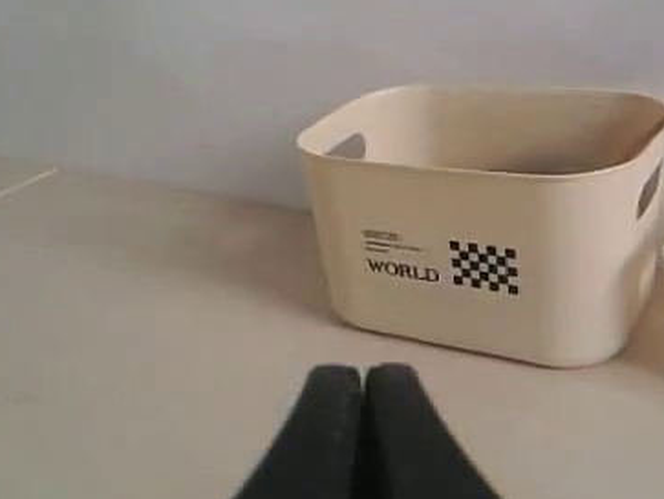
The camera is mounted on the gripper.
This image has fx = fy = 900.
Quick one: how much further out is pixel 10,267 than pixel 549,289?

about 11.4 inches

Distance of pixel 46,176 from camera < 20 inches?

no

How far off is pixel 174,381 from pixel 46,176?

about 21.2 inches

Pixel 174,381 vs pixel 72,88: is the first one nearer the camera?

yes

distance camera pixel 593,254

about 22.0 inches

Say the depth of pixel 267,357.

about 26.2 inches

